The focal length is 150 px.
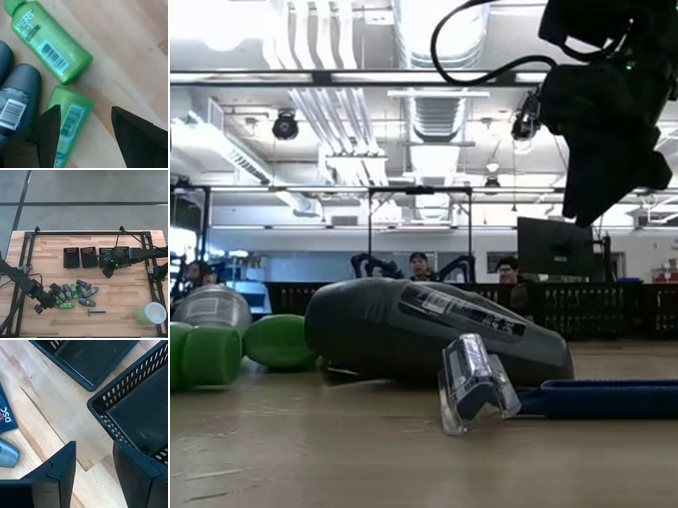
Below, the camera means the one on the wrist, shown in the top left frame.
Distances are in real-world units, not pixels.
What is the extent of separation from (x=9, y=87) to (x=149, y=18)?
0.148 meters

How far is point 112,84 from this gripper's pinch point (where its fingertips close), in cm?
5.2

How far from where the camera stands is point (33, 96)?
133 mm

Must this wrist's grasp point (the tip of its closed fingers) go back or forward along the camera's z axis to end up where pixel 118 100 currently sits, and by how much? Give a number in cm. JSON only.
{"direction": "forward", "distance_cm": 3.9}

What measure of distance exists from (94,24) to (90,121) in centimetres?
9.7

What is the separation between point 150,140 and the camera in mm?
64

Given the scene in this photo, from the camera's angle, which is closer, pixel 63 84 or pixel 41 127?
pixel 41 127

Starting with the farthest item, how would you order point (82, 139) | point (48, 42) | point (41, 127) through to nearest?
point (82, 139) > point (48, 42) > point (41, 127)

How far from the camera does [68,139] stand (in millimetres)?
127

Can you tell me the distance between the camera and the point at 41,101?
0.489ft

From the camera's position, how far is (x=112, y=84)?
15.0cm

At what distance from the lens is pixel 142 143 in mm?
70

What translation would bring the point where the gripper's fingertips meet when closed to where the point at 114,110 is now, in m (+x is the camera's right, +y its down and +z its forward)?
(0.018, -0.002, -0.007)

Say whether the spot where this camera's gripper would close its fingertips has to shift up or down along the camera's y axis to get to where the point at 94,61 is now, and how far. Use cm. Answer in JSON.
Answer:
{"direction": "up", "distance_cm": 4.2}

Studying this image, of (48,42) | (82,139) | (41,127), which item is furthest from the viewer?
(82,139)

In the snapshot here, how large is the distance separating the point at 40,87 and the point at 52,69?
2.9 cm

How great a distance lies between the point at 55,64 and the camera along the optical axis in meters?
0.124

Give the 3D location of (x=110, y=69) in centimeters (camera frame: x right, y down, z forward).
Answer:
(2.6, -1.4, 15.1)

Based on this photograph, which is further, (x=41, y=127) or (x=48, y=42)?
(x=48, y=42)

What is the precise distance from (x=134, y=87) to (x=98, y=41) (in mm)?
57

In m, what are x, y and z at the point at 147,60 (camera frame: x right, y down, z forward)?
(0.061, -0.023, 0.152)

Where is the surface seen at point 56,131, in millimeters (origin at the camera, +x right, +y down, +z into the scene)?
(-16, 27, 86)

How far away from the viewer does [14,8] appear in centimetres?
13.3

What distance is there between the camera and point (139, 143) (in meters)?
0.072

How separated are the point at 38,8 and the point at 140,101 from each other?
0.127 metres

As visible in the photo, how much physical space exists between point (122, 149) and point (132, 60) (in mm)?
91

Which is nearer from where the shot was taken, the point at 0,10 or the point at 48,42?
the point at 48,42
